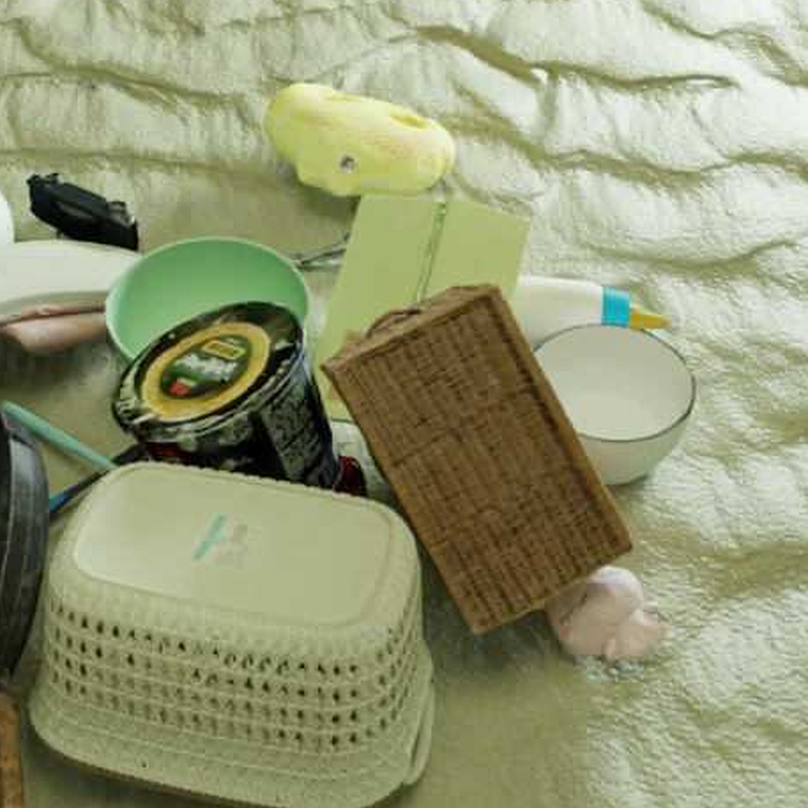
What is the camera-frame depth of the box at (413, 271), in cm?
118.6
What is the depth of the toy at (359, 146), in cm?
137.2
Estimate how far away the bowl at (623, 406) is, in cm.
113.3
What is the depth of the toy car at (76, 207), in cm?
133.5
